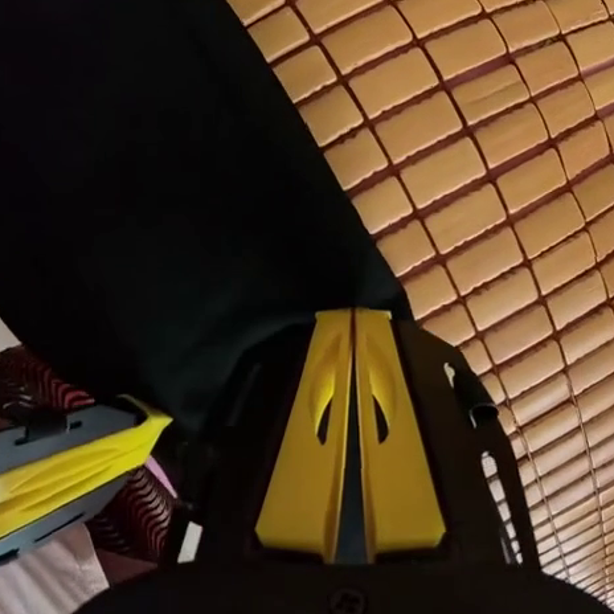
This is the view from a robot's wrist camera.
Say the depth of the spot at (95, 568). 27.9 cm
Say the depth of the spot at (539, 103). 14.8 cm
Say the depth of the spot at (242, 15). 14.9 cm
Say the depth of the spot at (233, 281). 17.9 cm
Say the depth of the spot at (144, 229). 17.5 cm
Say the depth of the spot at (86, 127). 16.1 cm
